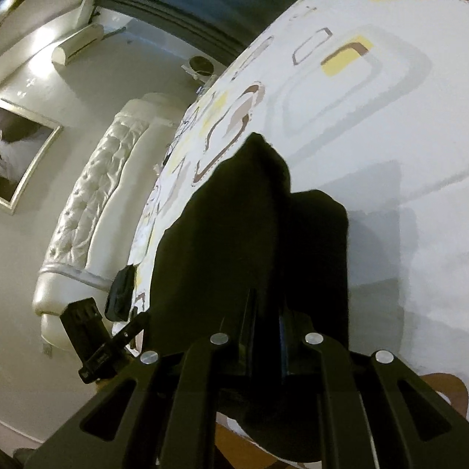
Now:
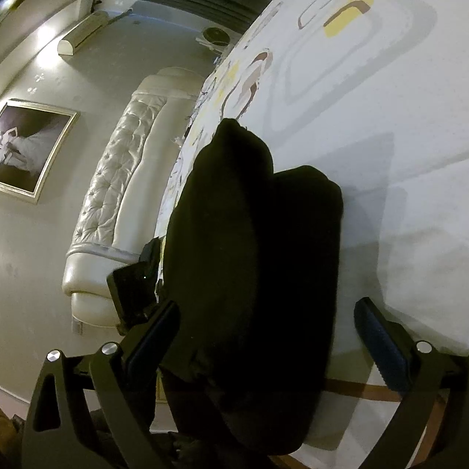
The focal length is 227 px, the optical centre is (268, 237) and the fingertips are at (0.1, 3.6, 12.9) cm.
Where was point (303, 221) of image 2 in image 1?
[312, 239]
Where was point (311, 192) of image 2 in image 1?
[323, 214]
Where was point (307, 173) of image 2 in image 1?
[318, 196]
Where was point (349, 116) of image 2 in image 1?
[351, 148]
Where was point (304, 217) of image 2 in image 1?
[313, 235]
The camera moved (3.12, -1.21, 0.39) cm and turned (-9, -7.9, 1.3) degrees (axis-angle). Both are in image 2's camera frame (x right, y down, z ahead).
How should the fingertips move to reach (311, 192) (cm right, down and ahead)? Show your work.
Match in image 1: (323, 214)
Lens distortion: small
With the camera's turn undone = (323, 214) rotated by (9, 7.9, -1.3) degrees = (359, 173)
Shift in x = 359 − 311 = 48 px
Pixels from centre = 359 − 268 = 91 px
Depth = (focal length × move right − pixels from centre × move ahead) / shift = (227 × 3.12 − 91 × 0.39) / 48 = (708.24 − 35.49) / 48 = 672.75 / 48 = 14.0 cm
Right of the camera ≈ 2.8 cm
Down from the camera ≈ -2.8 cm
Offset = (right, down, depth) − fingertips = (2.8, -2.8, 14.0) − (0.1, 3.6, 12.9) = (2.7, -6.4, 1.1) cm
If I closed now, would that point be between the fingertips? no
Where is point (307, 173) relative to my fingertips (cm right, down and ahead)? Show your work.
Match in image 1: (318, 196)
Lens distortion: small
With the camera's turn undone = (318, 196) rotated by (9, 7.9, -1.3) degrees = (354, 153)
Shift in x = 354 − 307 = 47 px
Pixels from centre = 354 − 268 = 86 px
Depth = (focal length × move right − pixels from centre × move ahead) / shift = (227 × 3.12 − 86 × 0.39) / 47 = (708.24 − 33.54) / 47 = 674.7 / 47 = 14.4 cm
Right of the camera ≈ 2.6 cm
Down from the camera ≈ -4.2 cm
Offset = (right, down, depth) − fingertips = (2.6, -4.2, 14.4) − (0.1, 3.6, 12.9) = (2.5, -7.8, 1.5) cm
If I closed now, would that point be between the fingertips? no
